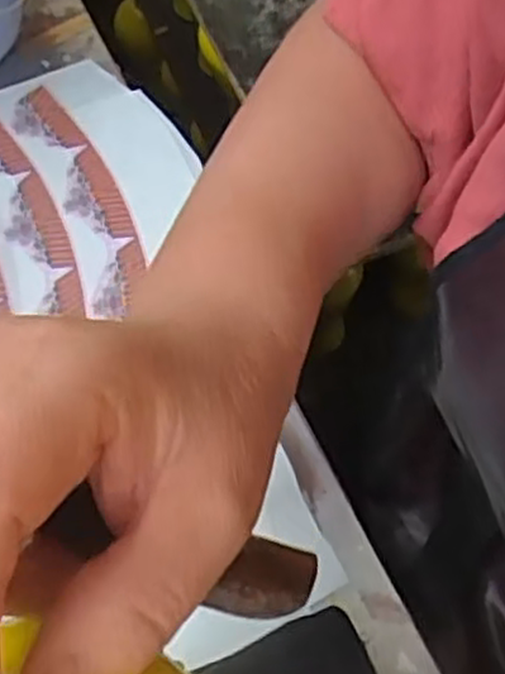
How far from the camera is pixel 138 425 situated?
18.2cm

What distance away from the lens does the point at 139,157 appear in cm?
54.0

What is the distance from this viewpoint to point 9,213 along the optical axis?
0.530 m

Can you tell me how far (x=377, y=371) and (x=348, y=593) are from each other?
12.6cm

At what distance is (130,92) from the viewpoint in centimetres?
57.0

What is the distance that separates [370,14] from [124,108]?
0.913 feet

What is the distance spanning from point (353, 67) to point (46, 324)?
0.678 ft

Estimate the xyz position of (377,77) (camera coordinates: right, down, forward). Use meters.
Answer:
(0.050, -0.104, 0.333)

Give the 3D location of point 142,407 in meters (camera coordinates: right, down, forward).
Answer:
(-0.023, 0.015, 0.180)

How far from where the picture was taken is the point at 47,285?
50.2 cm

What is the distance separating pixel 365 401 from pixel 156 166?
19.9 centimetres

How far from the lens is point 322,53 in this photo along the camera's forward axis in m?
0.346

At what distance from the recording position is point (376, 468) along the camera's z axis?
0.459 m

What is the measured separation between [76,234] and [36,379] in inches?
14.54

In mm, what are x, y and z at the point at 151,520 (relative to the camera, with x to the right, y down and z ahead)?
(-22, 39, 184)

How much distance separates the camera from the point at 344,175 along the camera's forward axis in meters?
0.310

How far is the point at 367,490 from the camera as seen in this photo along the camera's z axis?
1.500 ft
